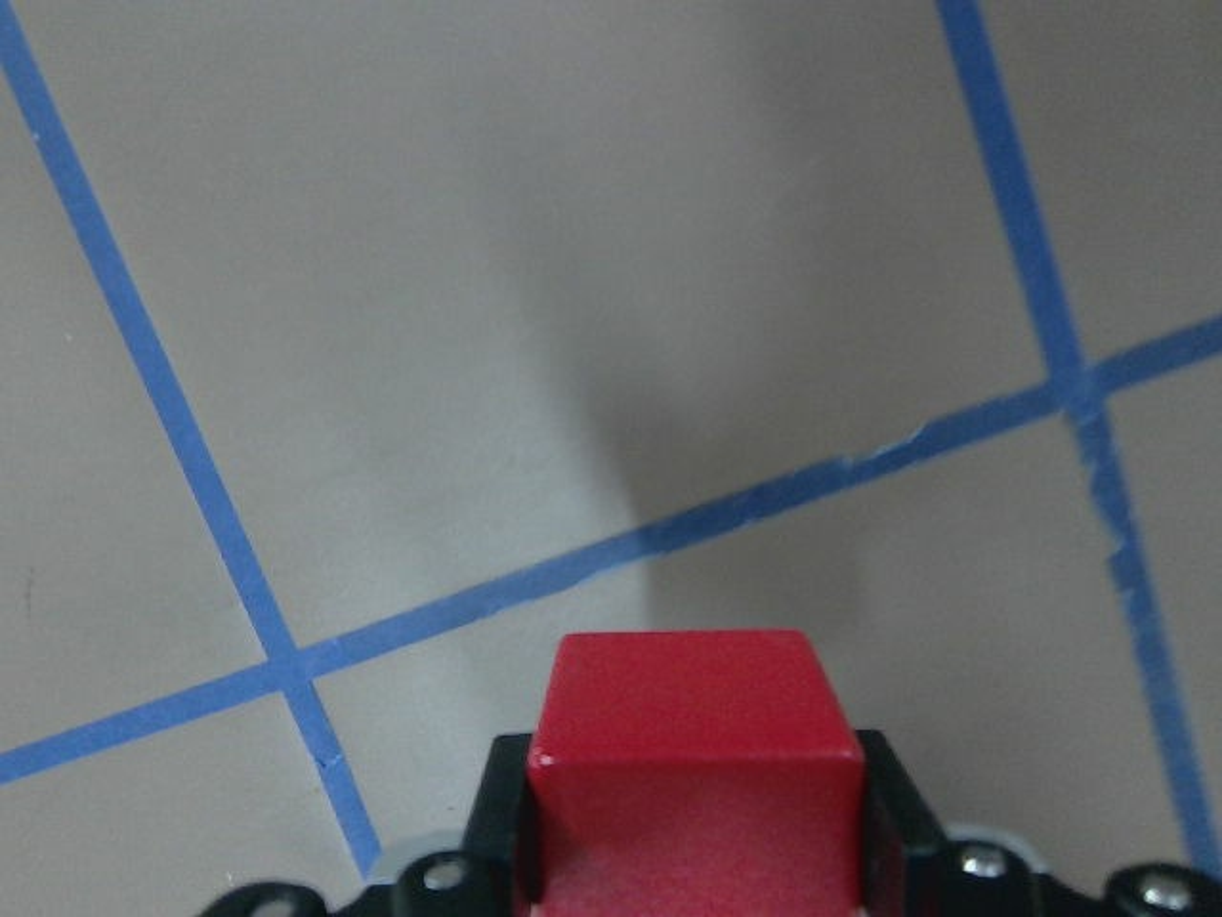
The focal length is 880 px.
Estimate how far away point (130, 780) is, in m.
0.276
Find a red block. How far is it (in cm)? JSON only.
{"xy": [697, 765], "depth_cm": 13.0}
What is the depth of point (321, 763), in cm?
26.5
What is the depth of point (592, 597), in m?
0.248
